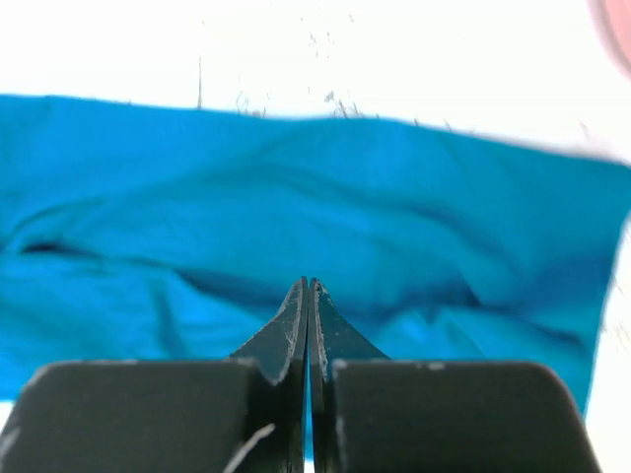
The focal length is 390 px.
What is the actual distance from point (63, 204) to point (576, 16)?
30.5 cm

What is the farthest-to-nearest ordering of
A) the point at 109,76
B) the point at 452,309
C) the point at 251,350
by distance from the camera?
the point at 109,76, the point at 452,309, the point at 251,350

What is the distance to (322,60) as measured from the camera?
22.0cm

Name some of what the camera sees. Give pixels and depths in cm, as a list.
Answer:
- teal cloth (296, 197): 22.6 cm

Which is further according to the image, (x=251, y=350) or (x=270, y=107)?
(x=270, y=107)

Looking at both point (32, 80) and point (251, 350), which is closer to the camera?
point (251, 350)

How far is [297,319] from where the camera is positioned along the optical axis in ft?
0.340

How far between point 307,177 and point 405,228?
0.064 metres

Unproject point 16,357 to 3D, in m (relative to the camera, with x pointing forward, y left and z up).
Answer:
(0.244, 0.191, -0.077)

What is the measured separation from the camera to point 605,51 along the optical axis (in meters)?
0.205

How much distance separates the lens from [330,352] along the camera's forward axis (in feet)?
0.267

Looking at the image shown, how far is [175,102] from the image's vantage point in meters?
0.230

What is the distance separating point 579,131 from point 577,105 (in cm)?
1.4

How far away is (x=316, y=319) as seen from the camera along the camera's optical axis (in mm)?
104

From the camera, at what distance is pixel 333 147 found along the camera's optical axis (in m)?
0.220

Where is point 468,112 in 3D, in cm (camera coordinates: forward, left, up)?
(21.5, -8.7, 7.0)

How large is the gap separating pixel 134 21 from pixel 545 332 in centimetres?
29.5

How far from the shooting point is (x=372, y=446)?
29 millimetres
